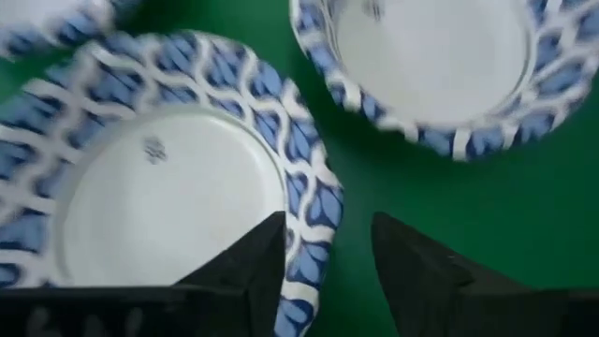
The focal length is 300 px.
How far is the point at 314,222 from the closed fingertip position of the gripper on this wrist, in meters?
0.032

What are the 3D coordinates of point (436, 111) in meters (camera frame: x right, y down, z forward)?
(0.085, -0.038, 0.191)

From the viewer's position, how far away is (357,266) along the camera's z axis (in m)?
0.182

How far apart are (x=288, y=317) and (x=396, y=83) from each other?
15.3 cm

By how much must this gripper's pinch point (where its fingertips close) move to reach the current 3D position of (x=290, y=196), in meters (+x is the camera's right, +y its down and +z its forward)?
(-0.016, -0.006, 0.057)

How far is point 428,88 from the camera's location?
0.645ft

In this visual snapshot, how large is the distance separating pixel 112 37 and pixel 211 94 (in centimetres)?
5.7

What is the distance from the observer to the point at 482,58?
0.202 metres

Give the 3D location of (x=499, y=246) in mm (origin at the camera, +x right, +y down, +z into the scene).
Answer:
(123, 47, 187)

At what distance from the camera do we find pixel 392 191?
19.2 cm

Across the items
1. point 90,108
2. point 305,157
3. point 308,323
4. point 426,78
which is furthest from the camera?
point 426,78

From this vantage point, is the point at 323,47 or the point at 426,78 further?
the point at 426,78

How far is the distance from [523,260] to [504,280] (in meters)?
0.162

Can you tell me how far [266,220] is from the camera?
9.8 centimetres

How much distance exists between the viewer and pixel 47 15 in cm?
20.1

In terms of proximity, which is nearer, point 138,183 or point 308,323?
point 308,323

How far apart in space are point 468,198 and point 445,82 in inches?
3.03

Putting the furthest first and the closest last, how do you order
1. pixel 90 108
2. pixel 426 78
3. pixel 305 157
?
pixel 426 78
pixel 90 108
pixel 305 157

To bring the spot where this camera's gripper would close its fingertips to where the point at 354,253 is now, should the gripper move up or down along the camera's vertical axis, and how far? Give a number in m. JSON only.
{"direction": "down", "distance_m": 0.030}

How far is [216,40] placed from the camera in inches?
6.21

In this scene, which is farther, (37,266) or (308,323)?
(37,266)

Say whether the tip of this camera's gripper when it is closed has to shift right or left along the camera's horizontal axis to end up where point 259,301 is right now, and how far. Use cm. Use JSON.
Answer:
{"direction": "left", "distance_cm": 2.0}

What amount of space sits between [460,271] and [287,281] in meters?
0.087

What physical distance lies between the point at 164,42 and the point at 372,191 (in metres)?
0.145

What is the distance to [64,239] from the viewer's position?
17.4 cm

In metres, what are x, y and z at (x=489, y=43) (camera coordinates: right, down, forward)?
(0.127, -0.087, 0.204)

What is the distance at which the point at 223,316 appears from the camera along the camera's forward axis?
4.7 cm
